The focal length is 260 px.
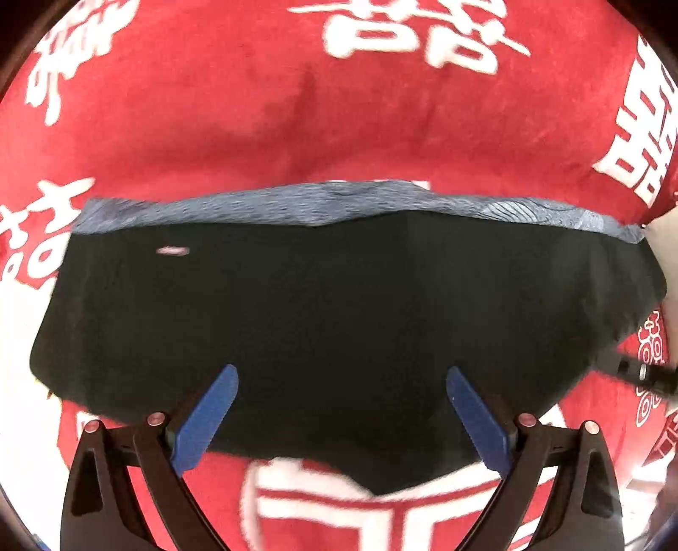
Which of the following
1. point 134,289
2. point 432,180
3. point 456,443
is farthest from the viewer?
point 432,180

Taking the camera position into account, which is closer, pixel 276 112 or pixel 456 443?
pixel 456 443

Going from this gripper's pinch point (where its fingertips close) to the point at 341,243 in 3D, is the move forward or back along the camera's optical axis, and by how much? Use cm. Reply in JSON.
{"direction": "forward", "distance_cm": 4.2}

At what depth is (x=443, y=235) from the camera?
0.173 meters

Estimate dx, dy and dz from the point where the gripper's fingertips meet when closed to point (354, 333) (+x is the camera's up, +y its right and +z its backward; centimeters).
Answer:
(1.0, 0.9, -1.5)

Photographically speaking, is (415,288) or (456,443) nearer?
(456,443)

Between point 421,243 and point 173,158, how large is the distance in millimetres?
220

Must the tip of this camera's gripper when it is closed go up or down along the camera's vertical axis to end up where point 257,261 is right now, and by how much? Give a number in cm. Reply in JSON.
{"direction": "up", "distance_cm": 5.3}

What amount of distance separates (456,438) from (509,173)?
25.4 centimetres

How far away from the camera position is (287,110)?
160 millimetres

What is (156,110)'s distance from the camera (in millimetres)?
132

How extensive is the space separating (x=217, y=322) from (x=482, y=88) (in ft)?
0.837

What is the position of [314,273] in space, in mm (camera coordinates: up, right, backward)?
(10, -15, -163)

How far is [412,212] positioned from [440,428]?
0.145 meters

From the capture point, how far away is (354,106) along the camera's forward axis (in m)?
0.161

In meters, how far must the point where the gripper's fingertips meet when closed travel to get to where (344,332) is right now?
0.019

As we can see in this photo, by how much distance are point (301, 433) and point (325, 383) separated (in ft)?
0.098

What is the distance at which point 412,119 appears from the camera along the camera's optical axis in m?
0.173

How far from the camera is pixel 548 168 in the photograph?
0.203m

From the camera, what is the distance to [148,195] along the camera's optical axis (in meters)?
0.190

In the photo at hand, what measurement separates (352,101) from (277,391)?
19.9 cm

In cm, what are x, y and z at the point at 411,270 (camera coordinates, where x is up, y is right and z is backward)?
(1.3, 4.6, -16.3)

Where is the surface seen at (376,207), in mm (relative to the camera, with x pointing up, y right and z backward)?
(56, 26, -172)

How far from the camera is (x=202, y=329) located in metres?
0.144

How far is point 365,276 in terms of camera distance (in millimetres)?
162

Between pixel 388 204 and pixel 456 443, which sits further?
pixel 388 204

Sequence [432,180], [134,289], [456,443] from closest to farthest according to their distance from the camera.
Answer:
[456,443]
[134,289]
[432,180]
